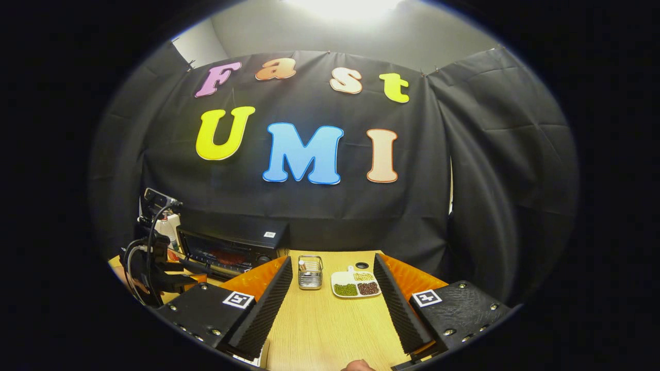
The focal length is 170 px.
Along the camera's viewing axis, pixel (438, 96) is 752 millimeters out.
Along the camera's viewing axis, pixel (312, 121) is 707 millimeters out.
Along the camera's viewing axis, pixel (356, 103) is 740 millimeters out.
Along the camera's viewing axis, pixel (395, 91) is 775 millimeters out.
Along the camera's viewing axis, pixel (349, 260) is 609 millimeters out.
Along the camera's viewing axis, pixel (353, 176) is 739 millimeters out.
